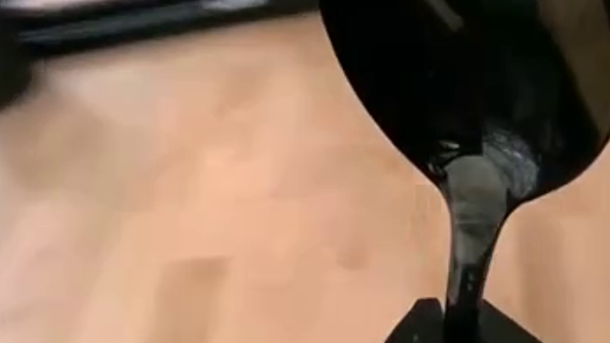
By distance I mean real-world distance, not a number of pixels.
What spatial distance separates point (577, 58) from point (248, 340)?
0.959 ft

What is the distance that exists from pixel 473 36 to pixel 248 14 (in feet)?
1.715

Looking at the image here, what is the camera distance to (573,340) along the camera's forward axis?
10.82 inches

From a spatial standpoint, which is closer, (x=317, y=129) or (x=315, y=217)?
(x=315, y=217)

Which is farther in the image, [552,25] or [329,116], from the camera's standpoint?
[329,116]

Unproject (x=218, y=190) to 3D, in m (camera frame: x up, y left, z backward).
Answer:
(-0.015, 0.061, -0.438)

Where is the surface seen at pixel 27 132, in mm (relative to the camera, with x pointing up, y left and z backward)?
(33, 246, -567)

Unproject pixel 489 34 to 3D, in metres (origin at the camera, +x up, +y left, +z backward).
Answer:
(0.021, -0.029, -0.087)

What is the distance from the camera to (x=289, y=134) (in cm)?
45.8

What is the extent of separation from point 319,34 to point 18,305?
325 mm

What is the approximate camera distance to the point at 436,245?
345mm

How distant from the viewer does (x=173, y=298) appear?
1.255 ft

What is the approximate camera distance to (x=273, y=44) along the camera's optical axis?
0.551m

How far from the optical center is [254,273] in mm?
375

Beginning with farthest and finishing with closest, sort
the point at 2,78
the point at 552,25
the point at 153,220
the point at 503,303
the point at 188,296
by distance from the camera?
the point at 2,78
the point at 153,220
the point at 188,296
the point at 503,303
the point at 552,25

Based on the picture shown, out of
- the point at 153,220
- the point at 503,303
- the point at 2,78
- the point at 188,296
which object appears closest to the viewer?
the point at 503,303

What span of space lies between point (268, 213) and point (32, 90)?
333mm

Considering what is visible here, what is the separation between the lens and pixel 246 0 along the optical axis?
0.580m

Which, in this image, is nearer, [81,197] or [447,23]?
[447,23]

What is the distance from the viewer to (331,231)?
0.379 metres

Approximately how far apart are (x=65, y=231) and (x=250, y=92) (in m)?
0.181

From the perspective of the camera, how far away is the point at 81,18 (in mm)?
654

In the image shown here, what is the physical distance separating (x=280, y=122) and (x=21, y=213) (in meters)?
0.215
